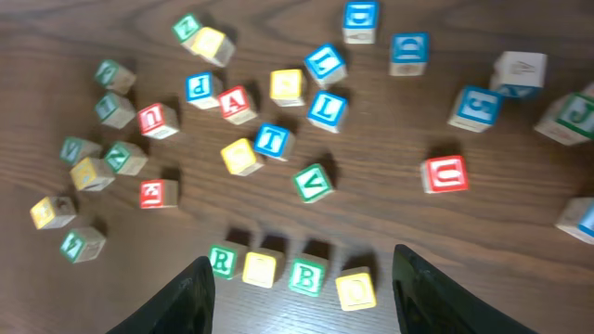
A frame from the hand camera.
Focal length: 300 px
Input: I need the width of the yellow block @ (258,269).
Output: 1.3 inches
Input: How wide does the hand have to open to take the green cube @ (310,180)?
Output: 1.2 inches
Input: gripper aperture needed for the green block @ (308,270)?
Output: 1.2 inches
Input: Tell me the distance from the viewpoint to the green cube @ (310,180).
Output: 11.6 inches
